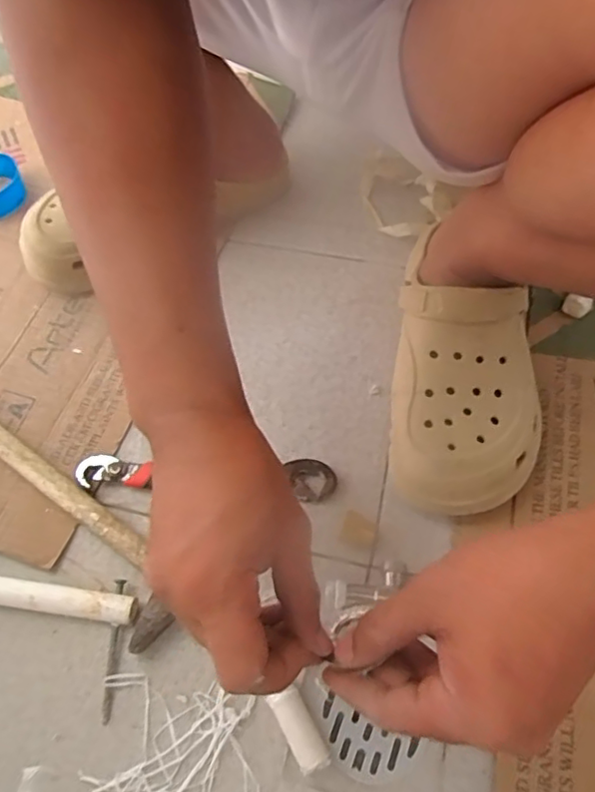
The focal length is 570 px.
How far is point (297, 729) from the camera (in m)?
0.375
